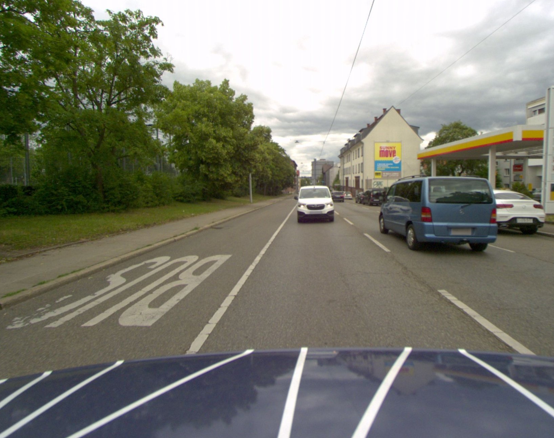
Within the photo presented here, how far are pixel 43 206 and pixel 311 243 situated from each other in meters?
11.4

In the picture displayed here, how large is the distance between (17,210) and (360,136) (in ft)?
194

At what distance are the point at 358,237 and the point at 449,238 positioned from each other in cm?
514

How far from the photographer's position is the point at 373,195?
98.8ft

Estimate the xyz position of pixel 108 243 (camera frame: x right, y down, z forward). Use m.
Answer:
(-5.05, 0.71, 9.98)

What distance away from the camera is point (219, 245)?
10094 millimetres

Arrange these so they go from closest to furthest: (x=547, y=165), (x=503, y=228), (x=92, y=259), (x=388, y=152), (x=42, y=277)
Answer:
(x=503, y=228), (x=42, y=277), (x=92, y=259), (x=547, y=165), (x=388, y=152)

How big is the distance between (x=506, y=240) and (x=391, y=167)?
51.9 meters

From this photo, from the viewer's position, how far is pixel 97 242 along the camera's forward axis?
1001cm

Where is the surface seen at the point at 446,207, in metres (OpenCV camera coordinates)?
(3.40, -0.22, 5.81)

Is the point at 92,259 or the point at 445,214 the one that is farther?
the point at 92,259

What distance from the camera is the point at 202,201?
28371 millimetres

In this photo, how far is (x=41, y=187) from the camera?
1481 cm

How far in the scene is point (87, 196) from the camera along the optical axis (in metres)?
15.0

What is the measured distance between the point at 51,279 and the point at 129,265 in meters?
1.64

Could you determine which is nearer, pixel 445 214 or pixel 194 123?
pixel 445 214

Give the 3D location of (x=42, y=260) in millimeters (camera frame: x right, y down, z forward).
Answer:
(-5438, 931, 7874)

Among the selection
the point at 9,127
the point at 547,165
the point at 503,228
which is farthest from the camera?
the point at 547,165

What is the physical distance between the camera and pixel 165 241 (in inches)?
413

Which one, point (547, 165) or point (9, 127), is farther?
point (547, 165)

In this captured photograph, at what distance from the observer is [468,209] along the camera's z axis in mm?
6061

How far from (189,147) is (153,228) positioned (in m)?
14.5

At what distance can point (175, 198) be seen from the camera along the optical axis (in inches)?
1018
